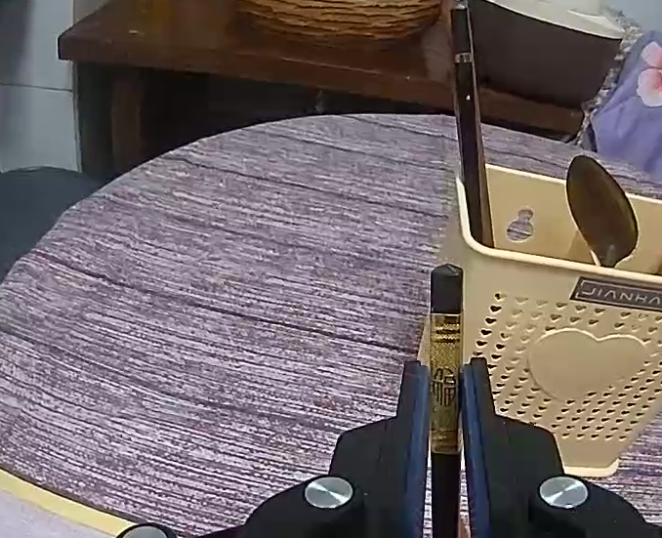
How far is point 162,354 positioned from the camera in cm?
35.9

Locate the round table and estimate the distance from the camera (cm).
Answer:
(211, 312), 39.3 cm

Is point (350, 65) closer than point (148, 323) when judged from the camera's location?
No

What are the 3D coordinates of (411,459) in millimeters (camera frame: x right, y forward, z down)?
(11, 88, 29)

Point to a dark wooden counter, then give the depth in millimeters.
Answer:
(172,39), 795 millimeters

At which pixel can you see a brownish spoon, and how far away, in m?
(601, 210), 0.234 m

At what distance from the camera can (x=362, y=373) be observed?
0.37m

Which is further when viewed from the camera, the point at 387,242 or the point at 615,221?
the point at 387,242

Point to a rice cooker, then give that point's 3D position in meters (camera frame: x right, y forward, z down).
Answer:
(533,10), at (0.258, 0.702, -0.341)

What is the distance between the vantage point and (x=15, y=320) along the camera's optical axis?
35.8cm

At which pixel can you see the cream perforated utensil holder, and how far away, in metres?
(592, 351), 0.250 metres

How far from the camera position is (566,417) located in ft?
0.94

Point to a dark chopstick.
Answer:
(470, 127)

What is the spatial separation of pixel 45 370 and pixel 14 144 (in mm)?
788

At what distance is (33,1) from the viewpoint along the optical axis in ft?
2.61

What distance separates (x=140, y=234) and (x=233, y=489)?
22.1 cm

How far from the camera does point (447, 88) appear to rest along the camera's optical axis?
79.7cm

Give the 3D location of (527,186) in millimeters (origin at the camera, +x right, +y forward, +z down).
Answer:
(95, 278, -40)

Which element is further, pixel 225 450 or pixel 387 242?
pixel 387 242

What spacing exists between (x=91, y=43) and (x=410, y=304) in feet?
2.09

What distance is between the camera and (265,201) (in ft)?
1.64

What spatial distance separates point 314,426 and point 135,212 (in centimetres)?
23.6

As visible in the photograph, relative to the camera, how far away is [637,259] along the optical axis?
290 mm
